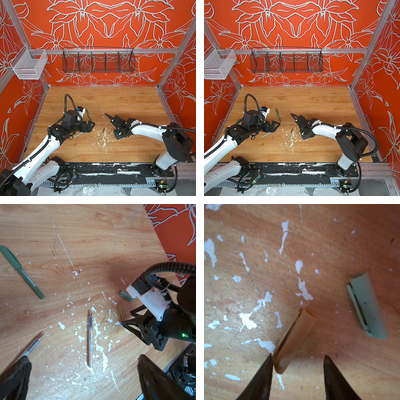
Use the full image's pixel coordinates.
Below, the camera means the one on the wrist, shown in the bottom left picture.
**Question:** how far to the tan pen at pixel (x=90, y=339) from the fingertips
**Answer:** 0.180 metres

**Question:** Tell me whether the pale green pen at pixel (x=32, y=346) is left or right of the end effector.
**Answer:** left

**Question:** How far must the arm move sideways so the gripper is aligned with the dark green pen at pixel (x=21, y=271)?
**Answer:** 0.132 metres left

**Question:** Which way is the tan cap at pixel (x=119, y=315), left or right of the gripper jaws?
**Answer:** right

